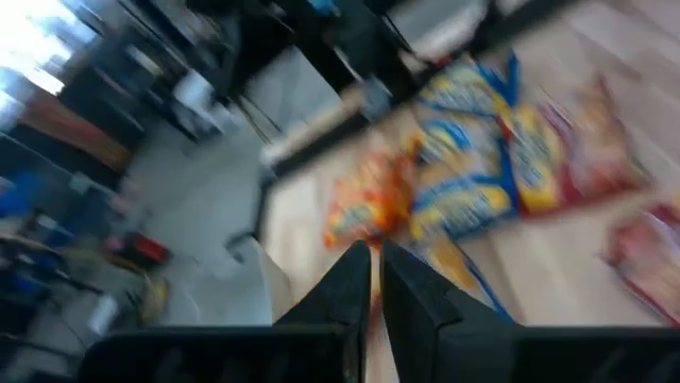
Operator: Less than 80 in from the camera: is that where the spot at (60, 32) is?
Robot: No.
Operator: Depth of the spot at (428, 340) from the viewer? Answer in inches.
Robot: 2.4 in.
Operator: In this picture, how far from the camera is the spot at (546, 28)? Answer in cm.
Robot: 53.4 cm.
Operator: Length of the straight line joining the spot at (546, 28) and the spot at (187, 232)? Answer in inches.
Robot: 124.1 in.
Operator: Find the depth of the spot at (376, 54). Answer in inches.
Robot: 22.5 in.
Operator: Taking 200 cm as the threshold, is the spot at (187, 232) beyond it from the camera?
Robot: Yes.
